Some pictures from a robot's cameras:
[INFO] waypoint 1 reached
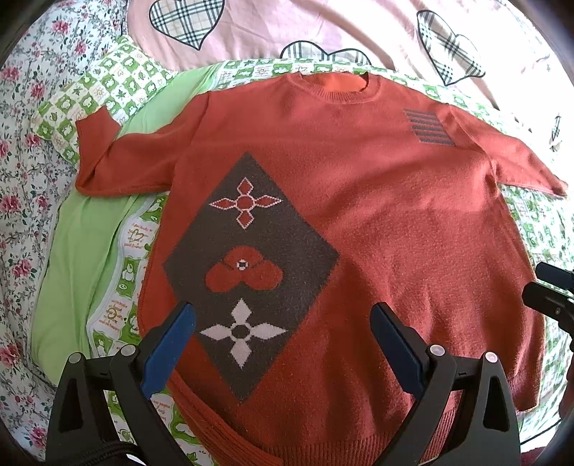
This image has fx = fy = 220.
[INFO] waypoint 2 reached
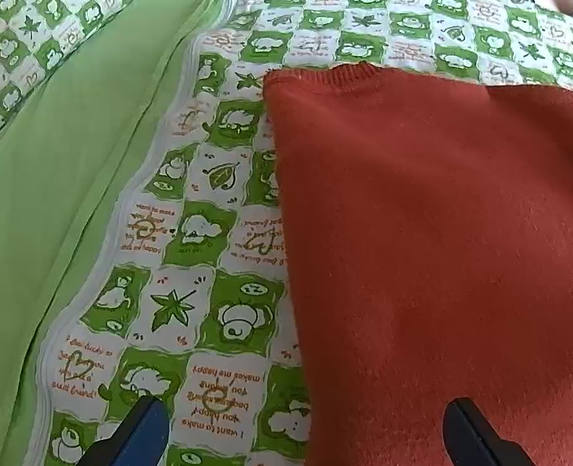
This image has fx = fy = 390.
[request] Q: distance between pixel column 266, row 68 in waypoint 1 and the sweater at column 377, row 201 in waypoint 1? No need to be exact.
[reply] 16 inches
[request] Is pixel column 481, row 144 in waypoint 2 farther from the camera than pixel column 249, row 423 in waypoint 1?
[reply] Yes
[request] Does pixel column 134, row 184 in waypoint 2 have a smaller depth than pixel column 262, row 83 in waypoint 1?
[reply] Yes
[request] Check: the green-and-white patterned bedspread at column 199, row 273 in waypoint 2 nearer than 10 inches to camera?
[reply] Yes
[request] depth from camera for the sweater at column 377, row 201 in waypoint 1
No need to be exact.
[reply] 10 inches
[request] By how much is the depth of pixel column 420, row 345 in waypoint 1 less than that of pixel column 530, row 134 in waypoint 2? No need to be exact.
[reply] 5 inches
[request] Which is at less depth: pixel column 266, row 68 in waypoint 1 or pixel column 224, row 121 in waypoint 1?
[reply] Pixel column 224, row 121 in waypoint 1
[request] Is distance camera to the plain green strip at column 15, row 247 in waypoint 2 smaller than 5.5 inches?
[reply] No
